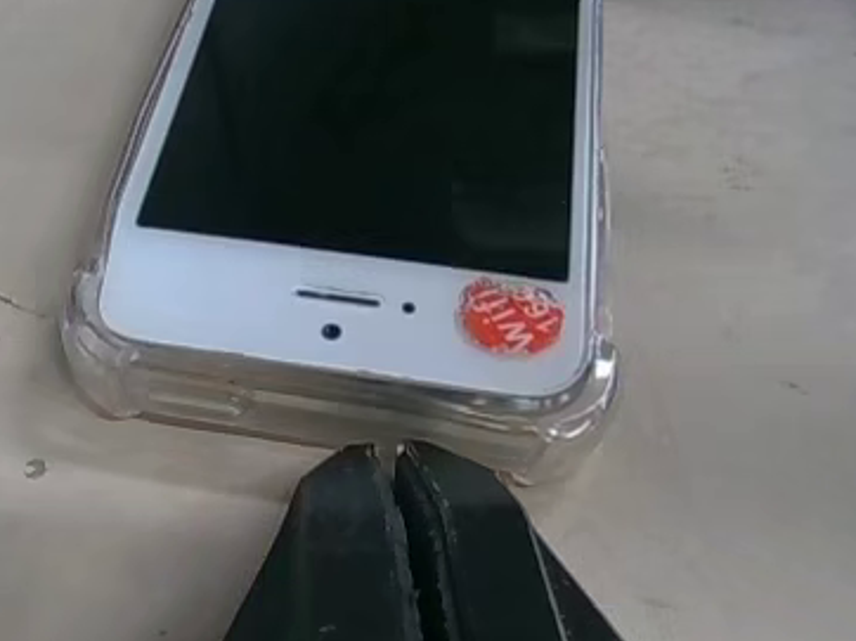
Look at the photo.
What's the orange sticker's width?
1.1 cm

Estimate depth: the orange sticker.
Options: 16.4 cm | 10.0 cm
10.0 cm

